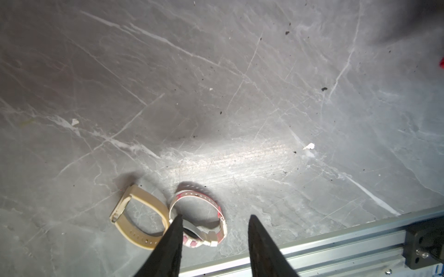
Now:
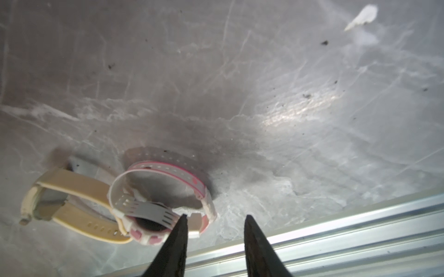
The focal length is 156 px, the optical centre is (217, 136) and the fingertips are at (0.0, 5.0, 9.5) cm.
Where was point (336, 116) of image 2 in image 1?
[296, 184]
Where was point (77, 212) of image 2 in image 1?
[125, 220]
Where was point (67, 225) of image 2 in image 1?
[120, 229]
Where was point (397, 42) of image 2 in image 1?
[321, 158]
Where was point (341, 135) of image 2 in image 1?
[298, 194]
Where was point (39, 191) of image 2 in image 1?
[129, 200]
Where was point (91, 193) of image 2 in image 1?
[156, 206]
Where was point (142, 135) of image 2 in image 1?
[195, 174]
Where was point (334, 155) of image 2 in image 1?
[293, 204]
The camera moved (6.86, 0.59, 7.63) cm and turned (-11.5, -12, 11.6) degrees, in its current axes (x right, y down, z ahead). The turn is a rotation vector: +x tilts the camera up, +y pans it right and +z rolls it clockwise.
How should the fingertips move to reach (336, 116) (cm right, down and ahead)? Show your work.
In image 1: (296, 184)
Lens distortion: small, but non-square pixels can throw off triangulation
Depth: about 9.3 cm
Right of the camera = (x - centre x) * depth / focal length = (336 - 217) * 9.3 / 156 = 7.1 cm
Down from the camera = (y - centre y) * depth / focal length = (116 - 136) * 9.3 / 156 = -1.2 cm
From the fingertips = (right, down, depth) - fingertips = (7.1, -1.2, 9.3) - (0.0, 5.0, 9.5) = (7.1, -6.2, -0.2) cm
Between the fingers? no
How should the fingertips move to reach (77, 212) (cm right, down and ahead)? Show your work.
In image 1: (125, 220)
Lens distortion: small
Corrected for the turn = (125, 220) rotated by (11.5, 12, -11.6) degrees = (183, 189)
Parallax in x = 183 - 77 = 106 px
Pixels from centre = 183 - 217 = -34 px
Depth = (focal length * move right - pixels from centre * move ahead) / parallax = (156 * 6.86 - (-34) * 7.63) / 106 = (1070.16 - (-259.42)) / 106 = 1329.58 / 106 = 12.5 cm
Right of the camera: about -11.2 cm
Down from the camera: about 5.8 cm
From the fingertips = (right, down, depth) - fingertips = (-11.2, 5.8, 12.5) - (0.0, 5.0, 9.5) = (-11.2, 0.8, 3.0) cm
Between the fingers? no
